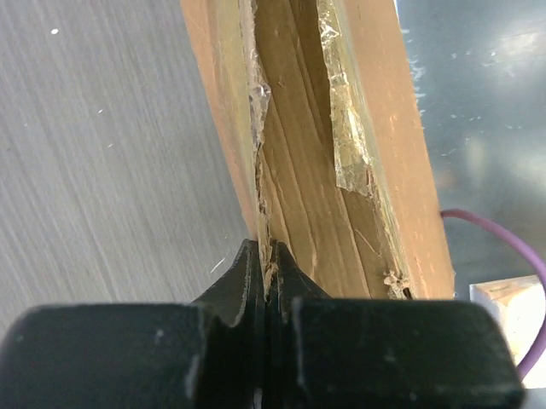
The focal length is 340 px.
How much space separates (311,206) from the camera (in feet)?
0.449

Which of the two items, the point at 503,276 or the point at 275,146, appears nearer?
the point at 275,146

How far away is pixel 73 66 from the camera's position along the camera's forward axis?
1.057ft

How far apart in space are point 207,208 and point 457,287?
0.297 m

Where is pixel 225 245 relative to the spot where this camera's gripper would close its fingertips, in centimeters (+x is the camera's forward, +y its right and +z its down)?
(22.1, -5.0, 2.5)

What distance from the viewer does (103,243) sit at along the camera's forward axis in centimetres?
36.9

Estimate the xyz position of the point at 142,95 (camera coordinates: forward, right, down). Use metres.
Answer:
(0.330, -0.130, -0.110)

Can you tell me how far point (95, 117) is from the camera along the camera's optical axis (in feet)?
1.097

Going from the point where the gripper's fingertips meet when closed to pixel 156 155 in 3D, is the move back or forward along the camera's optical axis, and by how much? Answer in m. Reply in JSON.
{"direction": "forward", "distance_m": 0.196}

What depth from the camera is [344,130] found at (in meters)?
0.117

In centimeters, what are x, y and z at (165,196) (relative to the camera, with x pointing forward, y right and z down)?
(35.6, -11.6, -1.1)

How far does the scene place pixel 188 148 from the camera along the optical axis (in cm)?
34.3

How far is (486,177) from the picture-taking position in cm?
35.0

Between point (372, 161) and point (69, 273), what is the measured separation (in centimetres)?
38.4

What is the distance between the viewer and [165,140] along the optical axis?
1.118 feet

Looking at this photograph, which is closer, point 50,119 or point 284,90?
point 284,90

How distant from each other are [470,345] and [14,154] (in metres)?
0.430

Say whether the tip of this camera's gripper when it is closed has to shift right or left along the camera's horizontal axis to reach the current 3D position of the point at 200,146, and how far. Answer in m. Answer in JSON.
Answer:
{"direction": "left", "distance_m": 0.071}

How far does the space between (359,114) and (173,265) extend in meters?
0.312

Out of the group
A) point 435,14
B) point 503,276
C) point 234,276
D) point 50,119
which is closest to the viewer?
point 234,276

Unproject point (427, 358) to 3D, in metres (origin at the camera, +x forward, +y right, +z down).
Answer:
(0.031, 0.014, 0.014)

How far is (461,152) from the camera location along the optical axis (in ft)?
1.126

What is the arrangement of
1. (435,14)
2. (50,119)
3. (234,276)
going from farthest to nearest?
(50,119) > (435,14) > (234,276)

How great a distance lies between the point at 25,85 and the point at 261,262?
0.349 meters

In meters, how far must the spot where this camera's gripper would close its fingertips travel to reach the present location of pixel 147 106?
0.250

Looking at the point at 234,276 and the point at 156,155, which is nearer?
the point at 234,276

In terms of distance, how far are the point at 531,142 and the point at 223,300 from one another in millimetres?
389
